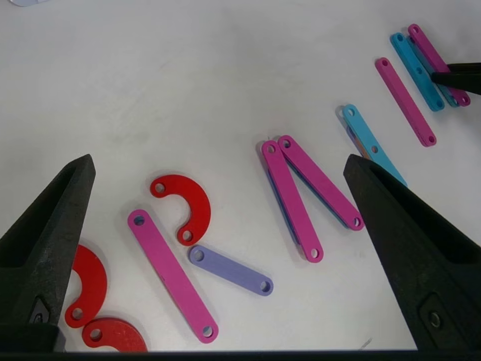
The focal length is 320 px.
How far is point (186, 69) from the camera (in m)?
0.339
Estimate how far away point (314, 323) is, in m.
0.311
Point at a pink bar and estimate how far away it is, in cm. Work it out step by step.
Location: (184, 295)
Endpoints: (133, 211), (212, 341)
Apparent size = √((212 − 133)² + (341 − 211)²) = 152 px
True size ≈ 13.0 cm
Depth = focal length × true size / apparent size = 320 × 13.0 / 152 = 27.4 cm
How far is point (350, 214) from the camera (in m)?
0.335
